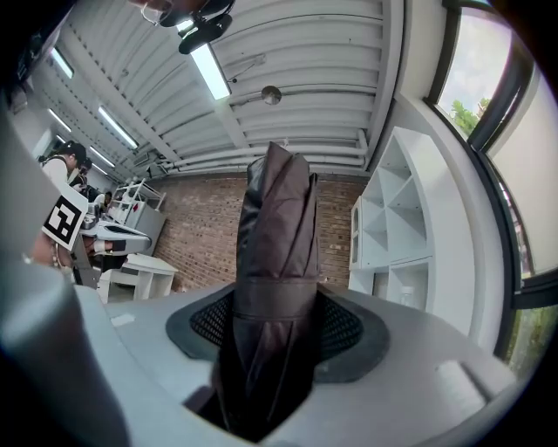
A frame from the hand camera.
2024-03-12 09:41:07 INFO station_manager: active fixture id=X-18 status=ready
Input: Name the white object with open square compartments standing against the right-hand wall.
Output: It is a white shelving unit.
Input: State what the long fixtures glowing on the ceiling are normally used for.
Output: Lighting the room.
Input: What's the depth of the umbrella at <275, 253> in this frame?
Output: About 0.08 metres
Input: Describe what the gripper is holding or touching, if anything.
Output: The gripper appears to be holding a dark folded umbrella.
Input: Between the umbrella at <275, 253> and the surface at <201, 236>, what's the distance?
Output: About 1.99 metres
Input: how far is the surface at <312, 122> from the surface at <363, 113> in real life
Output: About 0.60 metres
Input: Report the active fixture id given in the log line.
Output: The active fixture id is X-18.
